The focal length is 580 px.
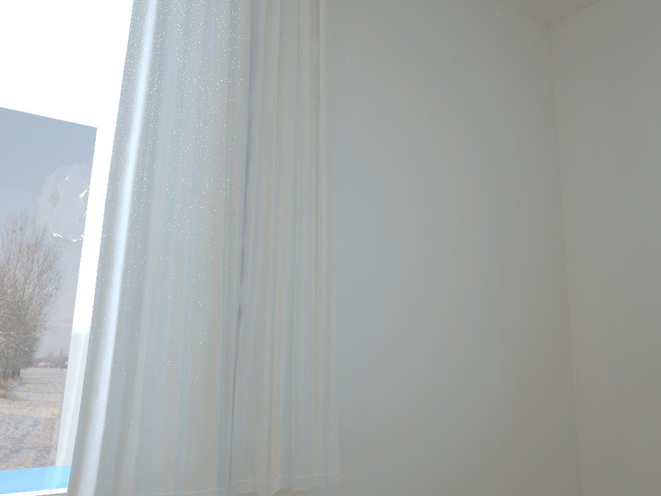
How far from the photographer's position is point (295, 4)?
203 cm

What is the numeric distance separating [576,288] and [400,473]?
1.26 metres

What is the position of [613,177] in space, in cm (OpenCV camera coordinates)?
(129, -32, 264)

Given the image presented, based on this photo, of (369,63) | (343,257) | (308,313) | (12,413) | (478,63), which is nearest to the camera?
(12,413)

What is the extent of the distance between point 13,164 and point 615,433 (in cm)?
250

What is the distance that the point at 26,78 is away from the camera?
1.65 metres

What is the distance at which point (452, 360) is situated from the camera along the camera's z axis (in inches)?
91.1

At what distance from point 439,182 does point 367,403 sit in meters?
0.93

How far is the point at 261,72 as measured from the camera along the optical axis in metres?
1.89

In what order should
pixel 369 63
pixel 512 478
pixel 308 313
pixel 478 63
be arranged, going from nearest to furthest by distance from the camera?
pixel 308 313 → pixel 369 63 → pixel 512 478 → pixel 478 63

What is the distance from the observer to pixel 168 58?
5.73ft

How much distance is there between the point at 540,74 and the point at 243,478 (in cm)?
235

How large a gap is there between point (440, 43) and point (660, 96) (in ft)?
3.21

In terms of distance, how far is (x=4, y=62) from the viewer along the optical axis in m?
1.62

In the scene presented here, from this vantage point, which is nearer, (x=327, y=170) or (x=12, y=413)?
(x=12, y=413)

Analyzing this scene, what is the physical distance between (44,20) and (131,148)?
48cm

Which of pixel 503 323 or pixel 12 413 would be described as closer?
pixel 12 413

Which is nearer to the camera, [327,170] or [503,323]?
[327,170]

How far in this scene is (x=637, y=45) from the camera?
2.60 m

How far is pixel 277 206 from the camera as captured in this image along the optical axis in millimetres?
1879

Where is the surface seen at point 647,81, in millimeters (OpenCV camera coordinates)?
(1406, -737, 2550)

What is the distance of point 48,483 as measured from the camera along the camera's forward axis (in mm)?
1575

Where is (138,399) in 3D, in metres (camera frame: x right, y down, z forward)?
(-0.49, 0.39, 1.53)
